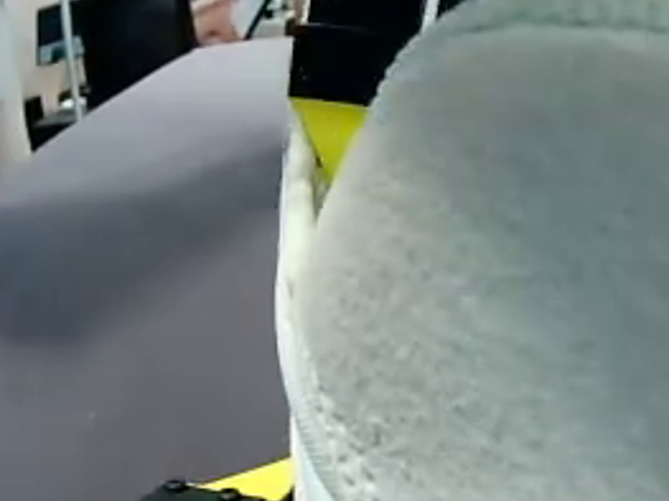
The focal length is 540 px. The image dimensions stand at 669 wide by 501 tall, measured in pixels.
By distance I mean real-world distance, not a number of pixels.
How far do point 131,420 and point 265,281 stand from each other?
0.282 feet

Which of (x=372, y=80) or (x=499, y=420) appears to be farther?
(x=372, y=80)

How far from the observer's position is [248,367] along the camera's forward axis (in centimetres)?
18.3

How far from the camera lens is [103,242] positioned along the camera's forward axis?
0.282 m

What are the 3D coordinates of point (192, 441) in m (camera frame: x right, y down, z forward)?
(-0.048, 0.057, 0.158)

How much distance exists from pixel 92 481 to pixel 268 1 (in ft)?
11.067

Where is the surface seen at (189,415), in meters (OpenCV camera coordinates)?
(-0.050, 0.052, 0.167)

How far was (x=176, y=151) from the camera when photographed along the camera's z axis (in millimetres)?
394

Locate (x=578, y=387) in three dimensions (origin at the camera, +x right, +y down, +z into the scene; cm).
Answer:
(2.1, 1.2, 4.3)

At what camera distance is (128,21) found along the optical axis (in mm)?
1428

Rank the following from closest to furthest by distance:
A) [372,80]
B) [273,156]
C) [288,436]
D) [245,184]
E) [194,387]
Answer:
[372,80] → [288,436] → [194,387] → [245,184] → [273,156]

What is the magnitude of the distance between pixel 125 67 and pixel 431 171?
5.600ft

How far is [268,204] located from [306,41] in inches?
8.10

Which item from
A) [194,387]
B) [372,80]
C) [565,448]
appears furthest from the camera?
[194,387]

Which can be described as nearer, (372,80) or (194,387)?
(372,80)

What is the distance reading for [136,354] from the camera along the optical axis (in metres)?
0.197

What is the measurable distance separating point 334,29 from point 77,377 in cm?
16.7

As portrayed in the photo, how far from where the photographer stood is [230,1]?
8.695 feet

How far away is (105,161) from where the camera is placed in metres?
0.404

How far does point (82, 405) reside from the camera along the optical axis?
17.6 centimetres

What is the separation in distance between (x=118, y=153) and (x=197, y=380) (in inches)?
11.55

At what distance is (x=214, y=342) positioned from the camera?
0.649ft
